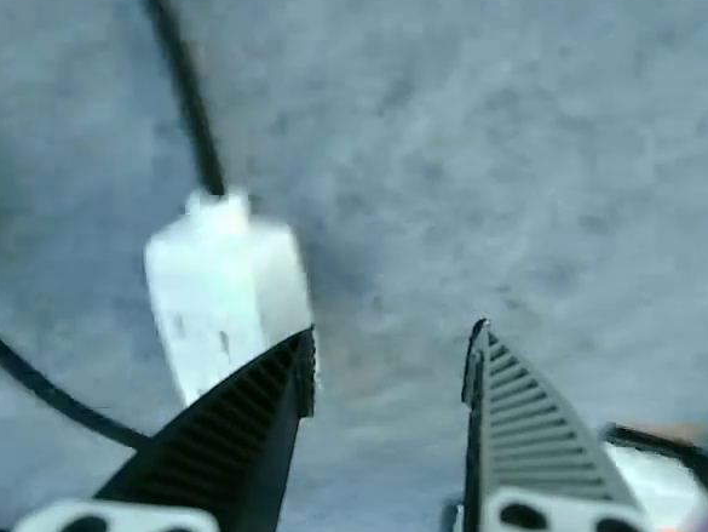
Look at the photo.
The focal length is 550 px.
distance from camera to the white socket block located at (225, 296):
126mm.
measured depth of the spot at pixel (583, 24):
120mm.
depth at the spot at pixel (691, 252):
156mm.
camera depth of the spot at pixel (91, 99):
116mm.
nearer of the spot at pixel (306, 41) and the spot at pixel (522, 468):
The spot at pixel (522, 468).
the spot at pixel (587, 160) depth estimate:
137mm.
